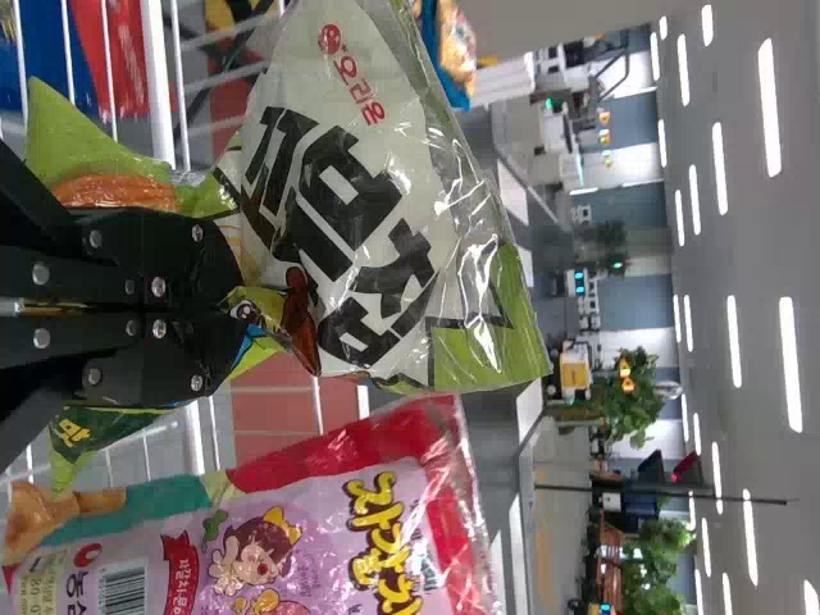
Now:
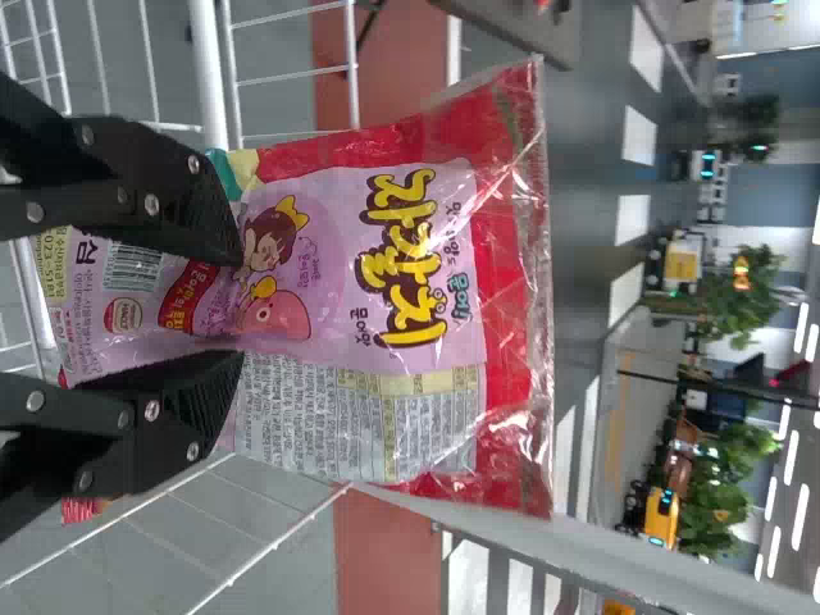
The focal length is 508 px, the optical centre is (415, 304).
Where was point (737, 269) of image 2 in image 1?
[621, 372]
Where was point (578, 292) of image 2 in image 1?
[488, 414]
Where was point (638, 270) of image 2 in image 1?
[538, 383]
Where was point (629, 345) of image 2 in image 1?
[541, 457]
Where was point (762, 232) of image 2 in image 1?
[635, 335]
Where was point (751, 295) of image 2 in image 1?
[638, 394]
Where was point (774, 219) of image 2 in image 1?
[642, 323]
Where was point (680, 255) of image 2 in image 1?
[572, 365]
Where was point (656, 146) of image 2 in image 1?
[533, 269]
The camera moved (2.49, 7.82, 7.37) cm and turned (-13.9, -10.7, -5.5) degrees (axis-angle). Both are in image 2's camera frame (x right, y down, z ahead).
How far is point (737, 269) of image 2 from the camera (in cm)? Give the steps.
Same point in image 1: (621, 372)
Lens distortion: small
Without the rotation = (621, 372) rotated by (13.9, 10.7, 5.5) degrees = (738, 275)
Parallax in y = 275 − 269 = 6 px, too small to triangulate
Depth by eye ≈ 684.5 cm
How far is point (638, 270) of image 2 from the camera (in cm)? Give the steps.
Same point in image 1: (538, 383)
Lens distortion: small
Without the rotation = (538, 383) rotated by (13.9, 10.7, 5.5) degrees = (640, 277)
Parallax in y = 277 − 270 = 7 px, too small to triangulate
Depth by eye ≈ 630.3 cm
